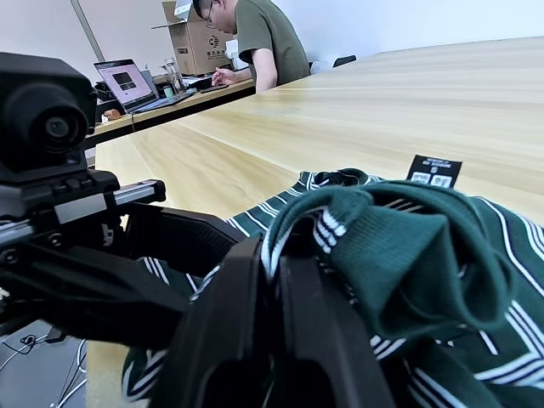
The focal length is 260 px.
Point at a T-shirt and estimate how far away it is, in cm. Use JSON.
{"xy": [263, 25], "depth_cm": 100.5}
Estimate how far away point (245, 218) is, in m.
0.247
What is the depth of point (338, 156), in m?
0.315
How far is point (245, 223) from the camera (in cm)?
23.9
